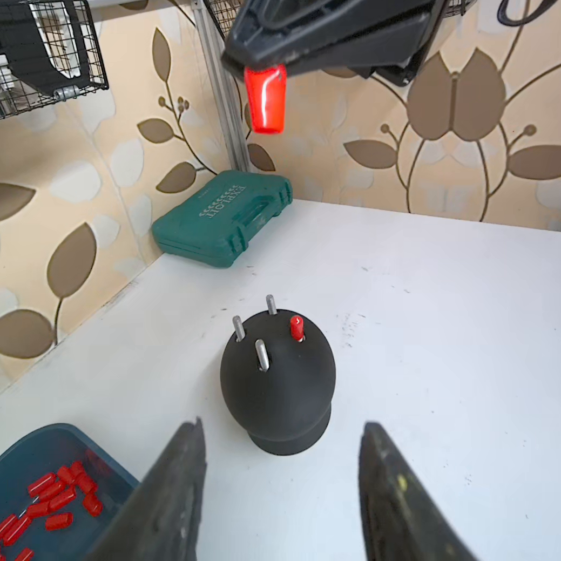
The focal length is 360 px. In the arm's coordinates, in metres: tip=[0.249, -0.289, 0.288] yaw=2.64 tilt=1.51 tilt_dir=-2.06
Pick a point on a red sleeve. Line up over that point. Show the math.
Red sleeve: at (264, 99)
Spot straight below the gripper: below the image
Error right in the image ~ 0.006 m
Error up in the image ~ 0.074 m
Image right, in the arm's axes = (cos(yaw), sin(yaw)) = (cos(2.64), sin(2.64)) = (-0.877, 0.481)
Image up, in the arm's axes = (-sin(yaw), cos(yaw)) = (-0.481, -0.877)
Move = error right * image right + error up * image up = 0.006 * (-0.877, 0.481) + 0.074 * (-0.481, -0.877) = (-0.041, -0.062) m
Goal = tip + move = (0.249, -0.289) + (-0.041, -0.062) = (0.208, -0.351) m
Length of the move = sqrt((-0.041)**2 + (-0.062)**2) = 0.074 m
Lined up before the move (within 0.02 m)? 0.074 >= 0.02, so no
